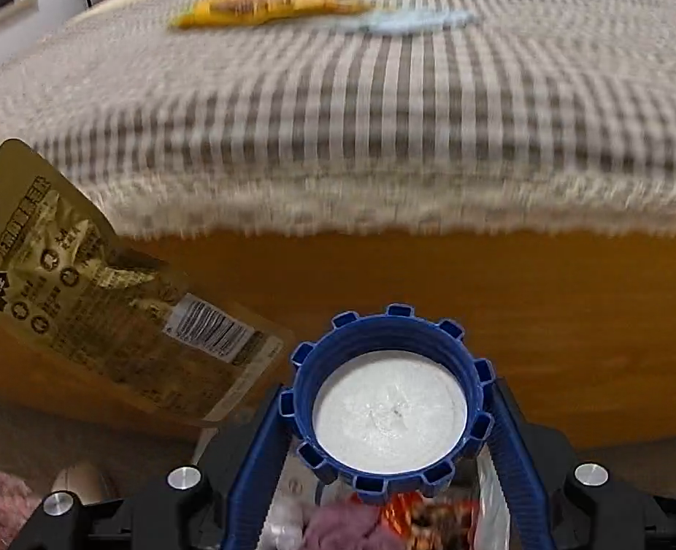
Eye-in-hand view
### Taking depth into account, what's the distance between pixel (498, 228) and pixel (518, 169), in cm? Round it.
My estimate is 3 cm.

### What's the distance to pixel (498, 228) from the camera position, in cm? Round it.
I'd say 21 cm.

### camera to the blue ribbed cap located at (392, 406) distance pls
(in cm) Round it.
Its depth is about 12 cm.

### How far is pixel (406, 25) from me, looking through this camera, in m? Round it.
Around 0.26 m.

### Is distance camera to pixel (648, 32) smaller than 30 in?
yep

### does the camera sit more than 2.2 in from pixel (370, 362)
yep

